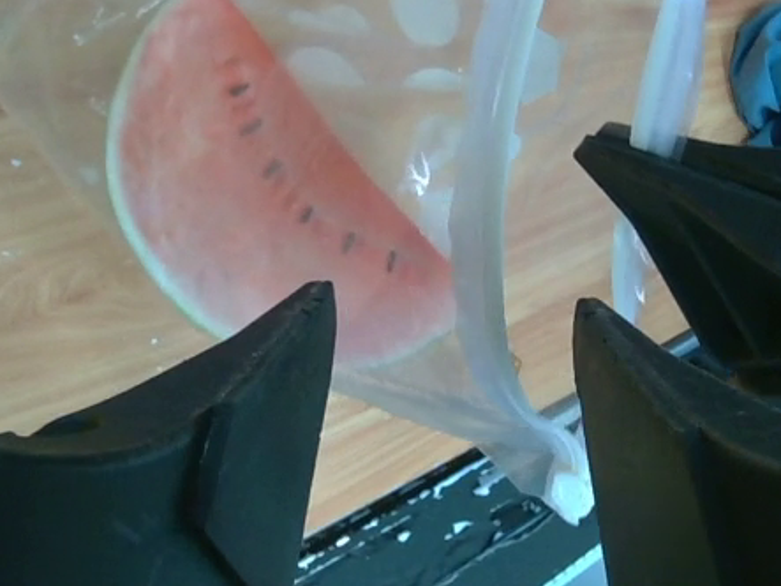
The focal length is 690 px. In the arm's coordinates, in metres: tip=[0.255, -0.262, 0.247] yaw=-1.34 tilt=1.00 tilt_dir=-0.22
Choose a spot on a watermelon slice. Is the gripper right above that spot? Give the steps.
Watermelon slice: pixel (242, 202)
Spot straight below the gripper: (291, 271)
Offset right in the image ≈ -0.016 m
Offset up in the image ≈ 0.022 m
Image right, in the arm's axes = (cos(yaw), sin(yaw)) = (cos(-1.34), sin(-1.34)) = (0.229, -0.973)
Image up, in the arm's axes = (-sin(yaw), cos(yaw)) = (0.973, 0.229)
Move = offset right × image right + offset up × image up = -0.016 × (0.229, -0.973) + 0.022 × (0.973, 0.229) = (0.018, 0.021) m
Goal = tip + move = (0.255, -0.262) + (0.018, 0.021) = (0.273, -0.241) m
Length of the move = √(0.018² + 0.021²) = 0.028 m
Lined up (within 0.02 m)? 0.028 ≥ 0.02, so no
